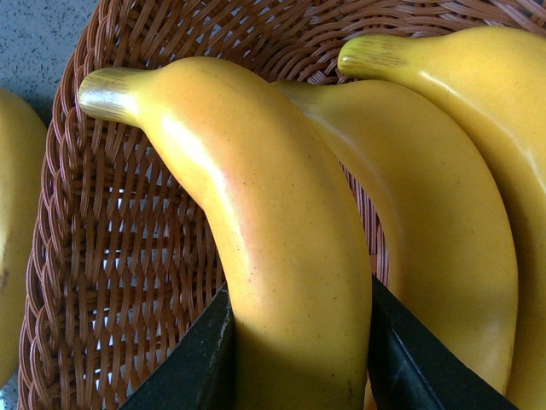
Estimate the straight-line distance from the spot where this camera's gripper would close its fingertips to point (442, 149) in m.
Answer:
0.061

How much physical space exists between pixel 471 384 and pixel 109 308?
132 millimetres

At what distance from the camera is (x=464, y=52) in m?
0.111

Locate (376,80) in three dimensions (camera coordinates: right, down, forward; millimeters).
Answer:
(38, -47, 123)

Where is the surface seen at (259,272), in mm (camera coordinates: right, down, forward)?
(-3, 14, 72)

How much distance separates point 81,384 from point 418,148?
0.151m

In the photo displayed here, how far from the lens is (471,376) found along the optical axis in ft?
0.206

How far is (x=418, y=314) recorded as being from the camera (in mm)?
104

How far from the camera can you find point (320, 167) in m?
0.076

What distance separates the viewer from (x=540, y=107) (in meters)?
0.099

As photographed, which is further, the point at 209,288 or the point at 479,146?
the point at 209,288

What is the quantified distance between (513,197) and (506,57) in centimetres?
4.4

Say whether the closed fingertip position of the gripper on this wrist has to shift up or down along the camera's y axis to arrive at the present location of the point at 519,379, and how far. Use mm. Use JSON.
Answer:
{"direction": "down", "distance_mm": 29}

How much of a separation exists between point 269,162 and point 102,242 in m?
0.098

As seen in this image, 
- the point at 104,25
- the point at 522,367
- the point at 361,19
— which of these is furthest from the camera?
the point at 361,19

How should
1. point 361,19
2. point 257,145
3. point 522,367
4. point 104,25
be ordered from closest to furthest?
point 257,145 → point 522,367 → point 104,25 → point 361,19

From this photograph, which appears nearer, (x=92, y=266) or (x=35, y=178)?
(x=92, y=266)

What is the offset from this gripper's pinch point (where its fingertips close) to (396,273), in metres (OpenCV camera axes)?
(0.033, -0.001, 0.012)

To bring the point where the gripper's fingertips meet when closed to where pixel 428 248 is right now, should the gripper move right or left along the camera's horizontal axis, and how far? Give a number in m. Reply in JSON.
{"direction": "right", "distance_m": 0.040}

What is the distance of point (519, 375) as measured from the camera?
0.102 metres

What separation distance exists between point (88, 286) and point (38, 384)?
0.121ft

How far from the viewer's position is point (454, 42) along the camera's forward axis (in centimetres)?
11.4

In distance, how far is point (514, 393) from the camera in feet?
0.335

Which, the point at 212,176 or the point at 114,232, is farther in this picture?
the point at 114,232

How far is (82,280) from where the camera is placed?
0.438ft

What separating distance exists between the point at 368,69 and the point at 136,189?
0.352 feet

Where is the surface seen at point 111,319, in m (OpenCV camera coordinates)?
(-0.068, 0.047, 0.141)
